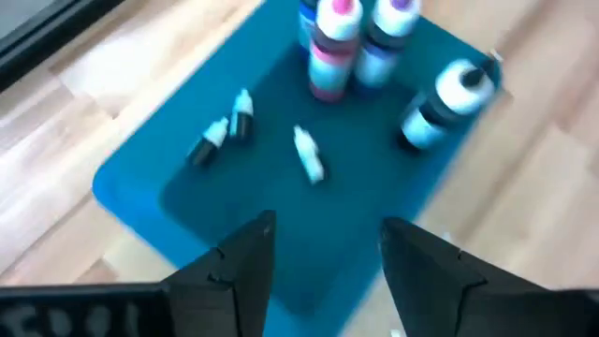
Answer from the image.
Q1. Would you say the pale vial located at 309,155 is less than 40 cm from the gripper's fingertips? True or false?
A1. true

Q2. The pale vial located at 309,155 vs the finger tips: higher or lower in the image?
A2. higher

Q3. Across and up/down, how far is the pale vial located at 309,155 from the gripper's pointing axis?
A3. 0.4 cm to the left, 2.4 cm down

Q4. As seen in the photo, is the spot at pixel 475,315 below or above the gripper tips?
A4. below

